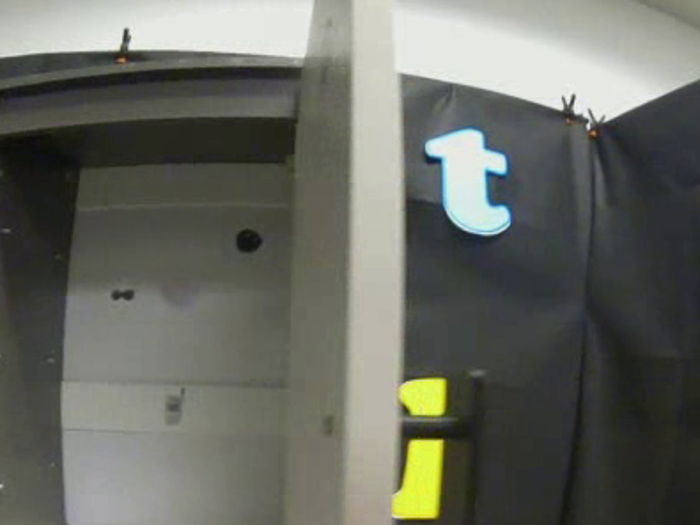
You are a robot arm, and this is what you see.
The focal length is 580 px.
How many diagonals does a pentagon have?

A pentagon has five diagonals.

Going by depth from the camera, is the point near (x=6, y=360) the nearer one relative to the spot at pixel (x=443, y=210)?

yes

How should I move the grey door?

Swing it slowly on its hinges, keeping fingers clear of the edges so nothing gets pinched.

Which object has the greater depth, the spot at pixel (x=452, y=265) or the spot at pixel (x=598, y=39)? Use a full sentence.

In this photo, of the spot at pixel (x=452, y=265) and the spot at pixel (x=598, y=39), the more distant one is the spot at pixel (x=598, y=39).

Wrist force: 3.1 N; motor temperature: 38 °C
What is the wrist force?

The wrist force is 3.1 N.

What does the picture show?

An open grey metal cabinet with its door seen edge-on, beside a black backdrop with a light blue letter t and a partly hidden yellow shape.

